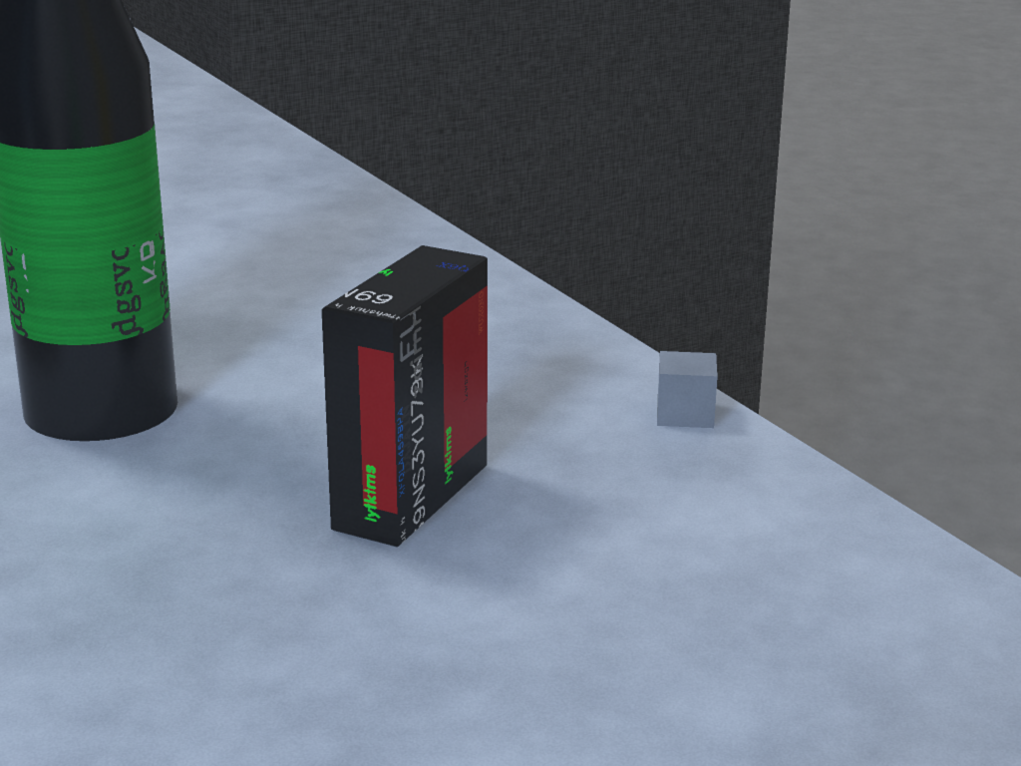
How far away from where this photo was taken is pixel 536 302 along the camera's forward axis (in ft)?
2.523

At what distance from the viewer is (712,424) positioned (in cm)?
65.0

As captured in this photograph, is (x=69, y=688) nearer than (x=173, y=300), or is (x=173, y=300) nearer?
(x=69, y=688)

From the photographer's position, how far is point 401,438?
0.551m

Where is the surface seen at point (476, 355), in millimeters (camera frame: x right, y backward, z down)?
(-12, -592, -10)

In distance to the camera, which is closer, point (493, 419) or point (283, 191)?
point (493, 419)

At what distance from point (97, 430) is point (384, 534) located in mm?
138

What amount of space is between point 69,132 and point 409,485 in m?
0.174

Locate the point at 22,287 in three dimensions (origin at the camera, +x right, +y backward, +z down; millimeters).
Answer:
(-180, -617, -35)

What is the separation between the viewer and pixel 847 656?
508 mm

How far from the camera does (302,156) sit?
3.199 feet

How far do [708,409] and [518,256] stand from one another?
1.004 metres

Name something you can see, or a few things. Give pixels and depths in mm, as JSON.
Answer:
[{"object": "box", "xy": [406, 392], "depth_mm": 548}]

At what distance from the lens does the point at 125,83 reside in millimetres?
593

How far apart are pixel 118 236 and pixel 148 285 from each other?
25mm

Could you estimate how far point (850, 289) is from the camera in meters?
3.253

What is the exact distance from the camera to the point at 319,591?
0.540m

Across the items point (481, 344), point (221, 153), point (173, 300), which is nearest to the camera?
point (481, 344)
